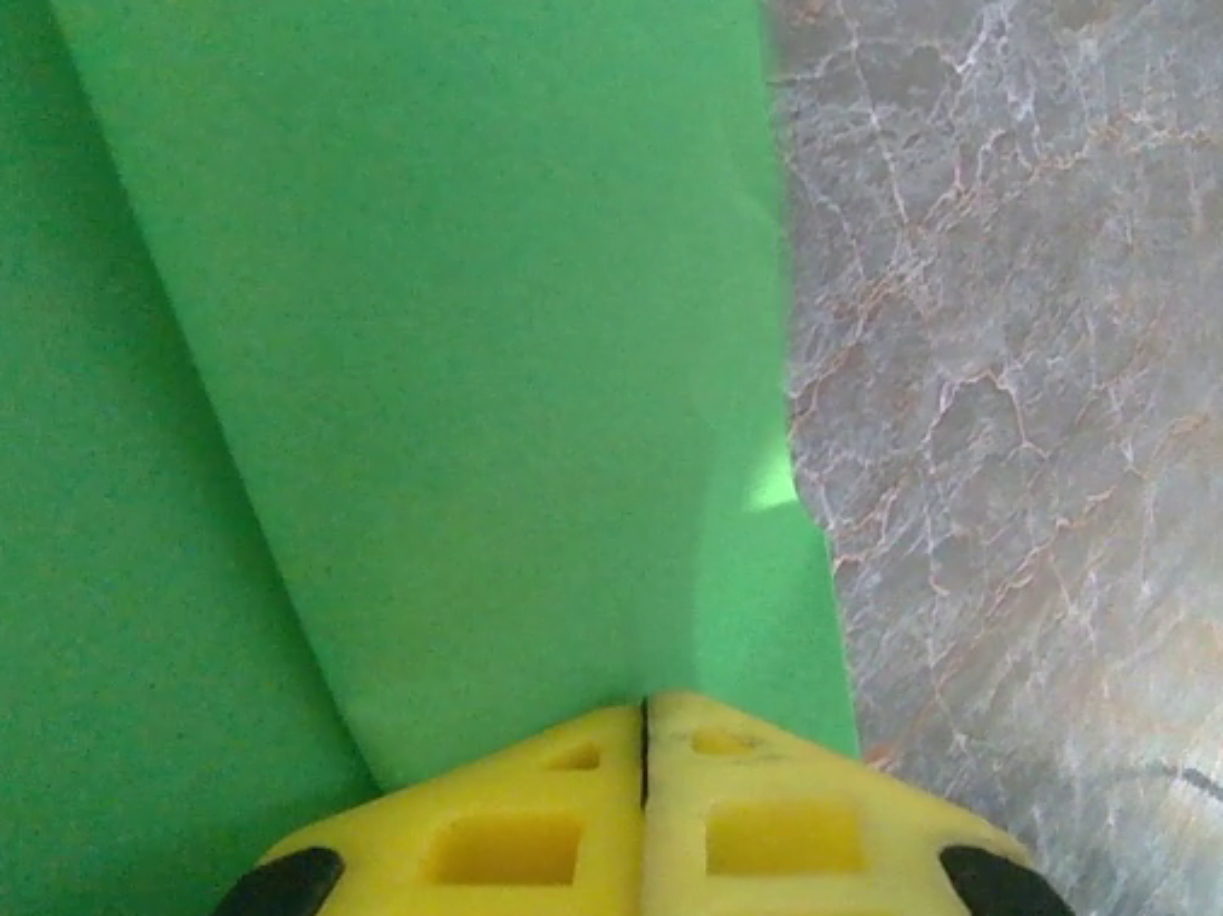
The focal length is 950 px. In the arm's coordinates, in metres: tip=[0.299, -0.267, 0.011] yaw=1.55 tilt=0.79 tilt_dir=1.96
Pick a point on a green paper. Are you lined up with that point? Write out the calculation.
Green paper: pixel (424, 71)
Going straight down, the gripper lands at: (631, 740)
Gap right in the picture: about -0.020 m
Gap up in the picture: about 0.063 m
Picture right, in the arm's axes = (cos(yaw), sin(yaw)) = (cos(1.55), sin(1.55)) = (0.021, 1.000)
Picture up, in the arm's axes = (-sin(yaw), cos(yaw)) = (-1.000, 0.021)
Move = gap right * picture right + gap up * picture up = -0.020 * (0.021, 1.000) + 0.063 * (-1.000, 0.021) = (-0.063, -0.019) m
Goal = tip + move = (0.299, -0.267) + (-0.063, -0.019) = (0.236, -0.286) m
Distance to move = sqrt((-0.063)^2 + (-0.019)^2) = 0.066 m
Lined up (within 0.02 m)? 0.066 >= 0.02, so no
